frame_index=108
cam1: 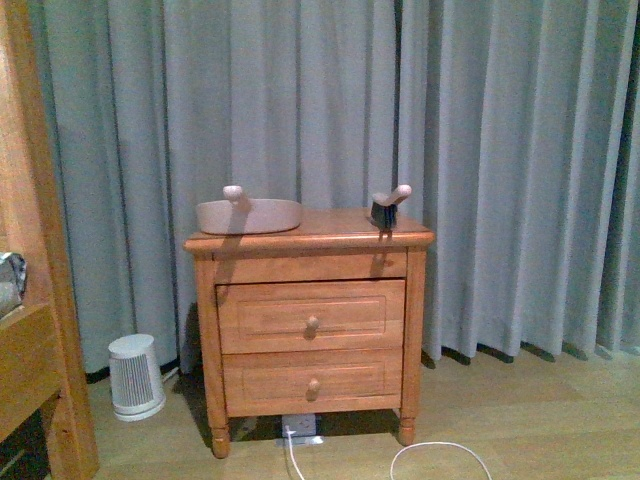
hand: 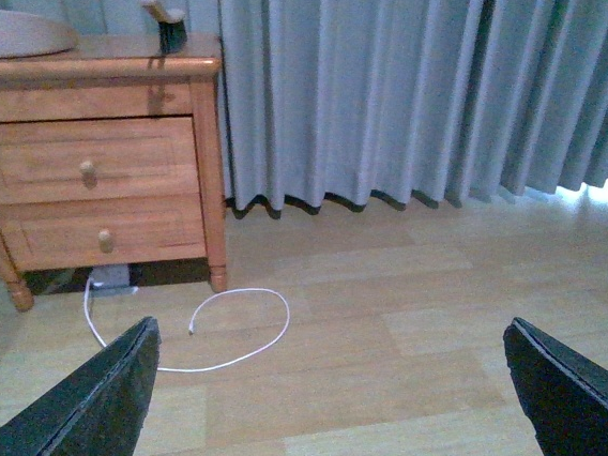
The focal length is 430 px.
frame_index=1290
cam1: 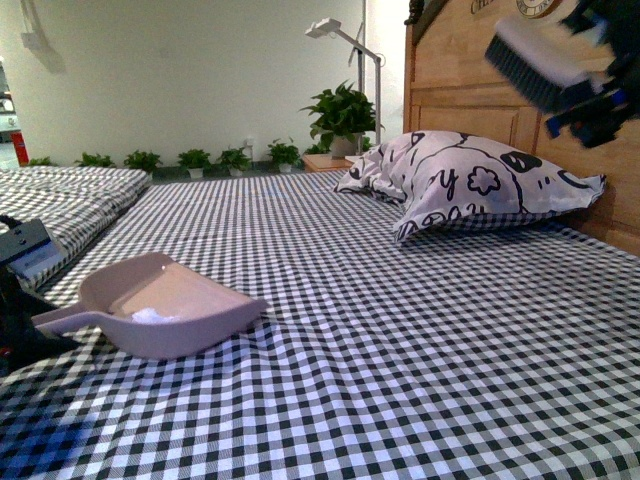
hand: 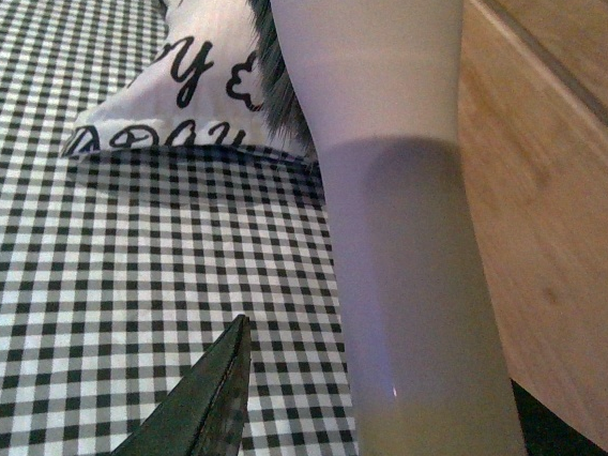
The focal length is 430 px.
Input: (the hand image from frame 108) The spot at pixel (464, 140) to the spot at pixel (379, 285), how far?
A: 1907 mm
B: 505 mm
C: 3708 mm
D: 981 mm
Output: B
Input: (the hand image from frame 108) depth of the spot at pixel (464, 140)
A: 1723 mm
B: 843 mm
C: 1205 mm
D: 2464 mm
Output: C
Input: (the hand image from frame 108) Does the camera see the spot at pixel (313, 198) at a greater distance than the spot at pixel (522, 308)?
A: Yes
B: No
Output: A
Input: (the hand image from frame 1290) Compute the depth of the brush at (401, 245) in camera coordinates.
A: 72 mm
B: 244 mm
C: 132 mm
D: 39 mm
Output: A
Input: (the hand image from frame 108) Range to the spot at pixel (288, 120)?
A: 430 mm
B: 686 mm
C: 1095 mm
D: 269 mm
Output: C
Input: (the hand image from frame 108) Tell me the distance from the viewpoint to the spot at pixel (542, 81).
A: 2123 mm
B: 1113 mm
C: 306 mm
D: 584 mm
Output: B
